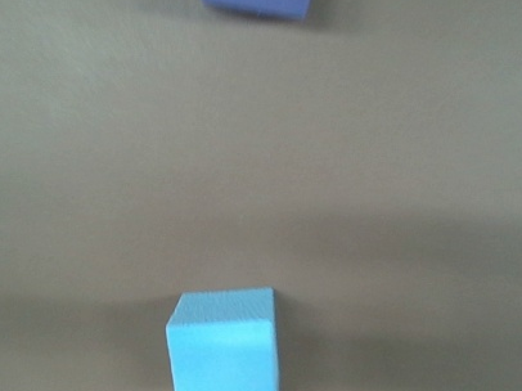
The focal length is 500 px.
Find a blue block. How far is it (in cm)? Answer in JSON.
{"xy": [221, 338], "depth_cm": 27.5}
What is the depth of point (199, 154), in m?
0.306
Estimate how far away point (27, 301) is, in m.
0.331
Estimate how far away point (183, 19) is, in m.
0.286
